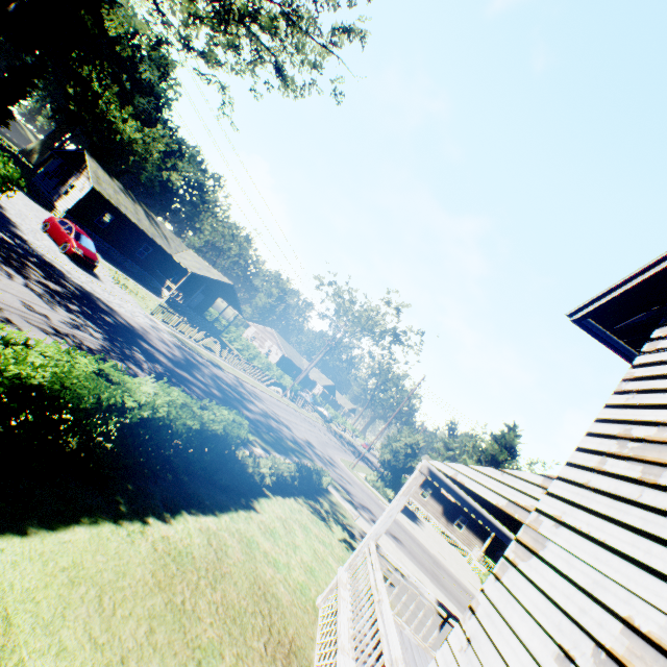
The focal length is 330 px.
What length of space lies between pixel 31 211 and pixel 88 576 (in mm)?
30721

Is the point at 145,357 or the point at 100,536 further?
the point at 145,357

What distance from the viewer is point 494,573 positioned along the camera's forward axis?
13.1 ft

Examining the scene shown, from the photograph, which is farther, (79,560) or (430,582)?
(430,582)

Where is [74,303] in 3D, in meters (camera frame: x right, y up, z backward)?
(-10.90, 1.25, -14.03)

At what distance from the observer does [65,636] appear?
12.6 ft

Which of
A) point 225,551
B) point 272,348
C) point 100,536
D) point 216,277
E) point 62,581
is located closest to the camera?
point 62,581

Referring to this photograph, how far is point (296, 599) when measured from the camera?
7.77 m

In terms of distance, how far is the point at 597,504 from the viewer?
136 inches

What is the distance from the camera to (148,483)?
7.42 meters

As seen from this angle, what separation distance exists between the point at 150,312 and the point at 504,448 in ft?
177

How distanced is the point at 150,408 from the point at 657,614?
7224 mm

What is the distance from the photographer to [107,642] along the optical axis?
4.12m

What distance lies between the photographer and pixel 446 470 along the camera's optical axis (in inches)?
287

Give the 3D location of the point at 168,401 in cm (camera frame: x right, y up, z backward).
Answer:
(-351, -145, -709)

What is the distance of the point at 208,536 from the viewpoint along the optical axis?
739cm

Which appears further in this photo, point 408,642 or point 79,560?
point 408,642

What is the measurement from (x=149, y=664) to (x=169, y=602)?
998mm

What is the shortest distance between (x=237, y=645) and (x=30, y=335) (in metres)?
9.22

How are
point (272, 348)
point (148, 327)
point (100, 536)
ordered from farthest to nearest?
point (272, 348) → point (148, 327) → point (100, 536)

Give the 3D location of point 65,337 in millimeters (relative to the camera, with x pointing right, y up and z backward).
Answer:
(-8581, -117, -10664)

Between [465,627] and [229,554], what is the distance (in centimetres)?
544

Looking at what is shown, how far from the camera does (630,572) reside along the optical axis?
2.74 metres
